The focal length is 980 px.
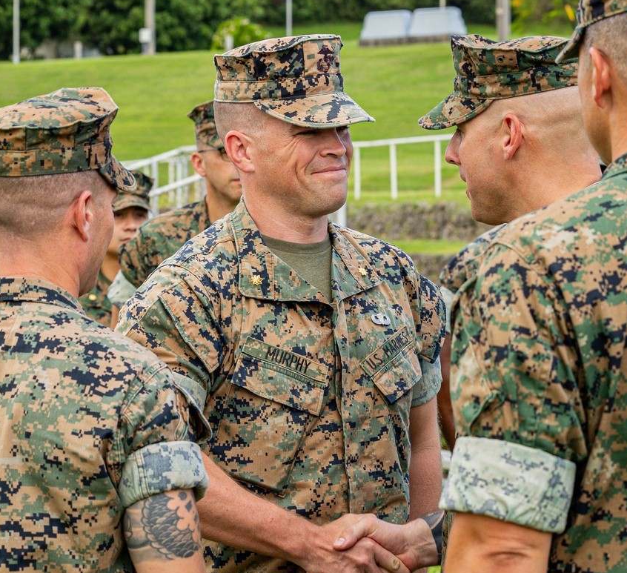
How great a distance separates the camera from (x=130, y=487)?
2258mm

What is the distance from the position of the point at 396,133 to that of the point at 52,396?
24.5 meters

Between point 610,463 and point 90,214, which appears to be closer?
point 610,463

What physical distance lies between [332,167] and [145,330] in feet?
2.82

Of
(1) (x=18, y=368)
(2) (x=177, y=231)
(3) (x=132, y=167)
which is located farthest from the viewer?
(3) (x=132, y=167)

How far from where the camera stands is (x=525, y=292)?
6.25 feet

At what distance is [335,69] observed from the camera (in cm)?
345

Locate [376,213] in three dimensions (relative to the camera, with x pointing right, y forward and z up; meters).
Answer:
(0.93, 14.67, 1.10)

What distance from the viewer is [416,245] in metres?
13.0

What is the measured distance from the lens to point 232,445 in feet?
9.90

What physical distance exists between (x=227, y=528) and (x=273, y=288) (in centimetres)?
75

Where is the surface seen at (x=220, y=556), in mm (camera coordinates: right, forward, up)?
(-288, 3054, -836)

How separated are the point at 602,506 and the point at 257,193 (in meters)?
1.76

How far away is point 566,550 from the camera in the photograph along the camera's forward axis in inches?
77.4

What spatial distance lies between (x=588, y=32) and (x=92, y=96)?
1.32m

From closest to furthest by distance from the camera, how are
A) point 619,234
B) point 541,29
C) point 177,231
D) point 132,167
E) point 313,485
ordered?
point 619,234
point 313,485
point 177,231
point 132,167
point 541,29

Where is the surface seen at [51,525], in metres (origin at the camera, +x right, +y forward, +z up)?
(-0.60, 2.26, -0.55)

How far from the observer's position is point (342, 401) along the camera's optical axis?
122 inches

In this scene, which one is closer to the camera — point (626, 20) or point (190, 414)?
point (626, 20)

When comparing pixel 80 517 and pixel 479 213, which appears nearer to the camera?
pixel 80 517

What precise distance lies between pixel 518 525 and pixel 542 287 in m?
0.46

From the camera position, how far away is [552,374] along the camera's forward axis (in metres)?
1.86

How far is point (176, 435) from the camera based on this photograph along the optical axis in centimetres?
233
